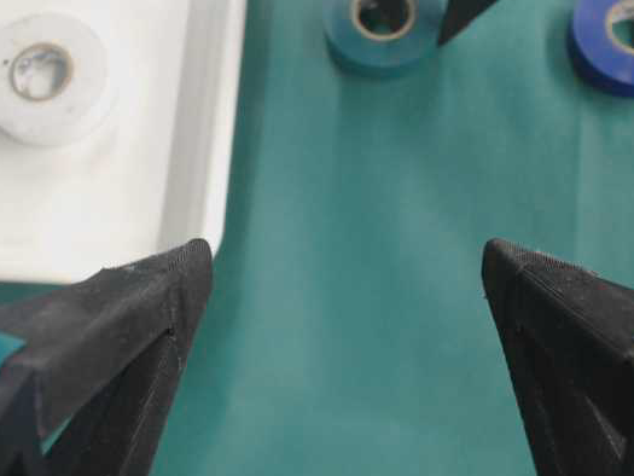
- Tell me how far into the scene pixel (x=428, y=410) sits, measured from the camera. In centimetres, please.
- 40.6 cm
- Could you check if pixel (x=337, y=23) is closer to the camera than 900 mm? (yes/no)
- Yes
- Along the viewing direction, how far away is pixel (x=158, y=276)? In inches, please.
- 5.4 in
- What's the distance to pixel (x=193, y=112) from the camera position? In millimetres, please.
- 450 mm
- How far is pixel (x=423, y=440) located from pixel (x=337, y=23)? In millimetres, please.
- 244 mm
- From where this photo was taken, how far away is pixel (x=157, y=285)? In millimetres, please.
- 135 mm
